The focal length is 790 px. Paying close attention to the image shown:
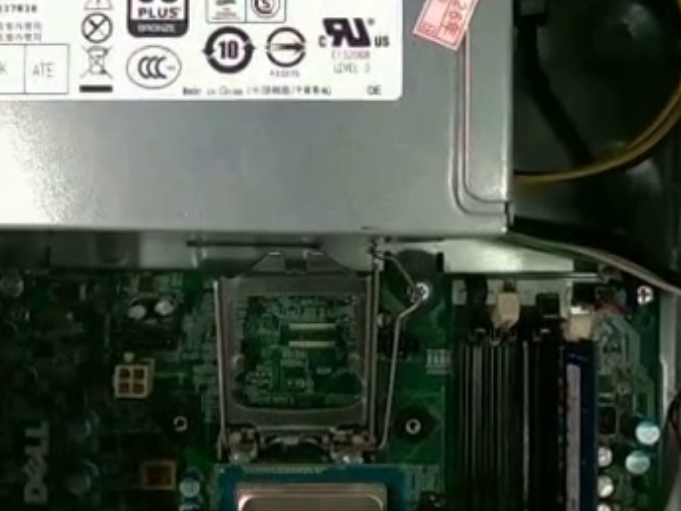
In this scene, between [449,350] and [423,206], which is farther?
[449,350]

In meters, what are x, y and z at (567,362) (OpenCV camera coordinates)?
(0.068, 0.032, 0.243)

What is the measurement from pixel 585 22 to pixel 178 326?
17.1 cm

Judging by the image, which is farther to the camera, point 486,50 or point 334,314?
point 334,314

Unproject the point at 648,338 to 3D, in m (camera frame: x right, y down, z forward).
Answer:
(0.099, 0.027, 0.264)

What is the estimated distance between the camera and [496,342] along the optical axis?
25.3 centimetres

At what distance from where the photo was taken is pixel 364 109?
113mm

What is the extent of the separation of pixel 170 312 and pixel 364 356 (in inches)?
2.50

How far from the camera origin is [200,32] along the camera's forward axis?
111 millimetres

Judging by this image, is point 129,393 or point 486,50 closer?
point 486,50

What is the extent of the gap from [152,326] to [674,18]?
0.20 meters

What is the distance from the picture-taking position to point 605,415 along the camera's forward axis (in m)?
0.26

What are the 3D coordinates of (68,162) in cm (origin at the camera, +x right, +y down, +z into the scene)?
(-3.9, -1.3, 10.9)

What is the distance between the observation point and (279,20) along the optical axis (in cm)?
11.2

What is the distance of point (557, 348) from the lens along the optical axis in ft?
0.81

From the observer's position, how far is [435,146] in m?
0.11

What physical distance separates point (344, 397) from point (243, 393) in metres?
0.03

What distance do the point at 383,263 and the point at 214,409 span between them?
72 mm

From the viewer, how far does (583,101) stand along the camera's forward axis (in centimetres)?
27.3

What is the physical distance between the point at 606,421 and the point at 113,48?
0.664 ft

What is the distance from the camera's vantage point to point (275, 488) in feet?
0.50
